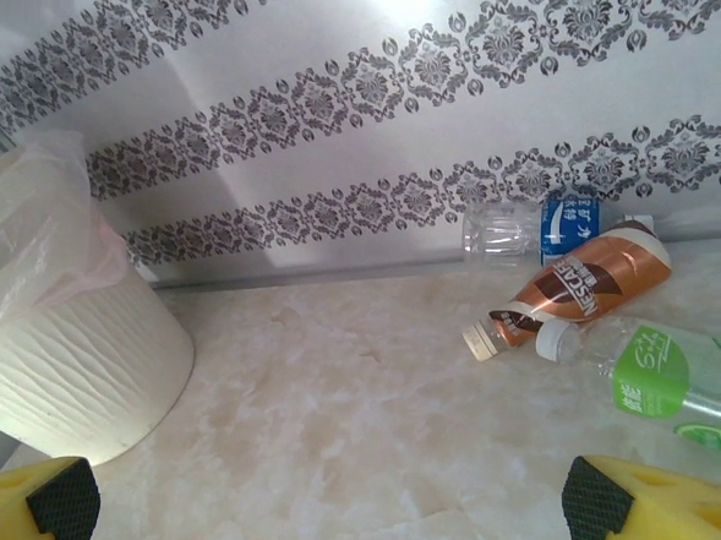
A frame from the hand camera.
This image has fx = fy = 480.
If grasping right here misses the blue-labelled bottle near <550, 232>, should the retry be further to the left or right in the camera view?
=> Right.
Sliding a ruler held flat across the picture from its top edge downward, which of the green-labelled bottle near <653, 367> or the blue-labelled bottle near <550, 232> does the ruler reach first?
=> The blue-labelled bottle.
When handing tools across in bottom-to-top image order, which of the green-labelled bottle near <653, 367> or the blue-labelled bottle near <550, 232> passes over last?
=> The blue-labelled bottle.
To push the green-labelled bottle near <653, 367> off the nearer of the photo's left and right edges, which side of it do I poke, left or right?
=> Left.
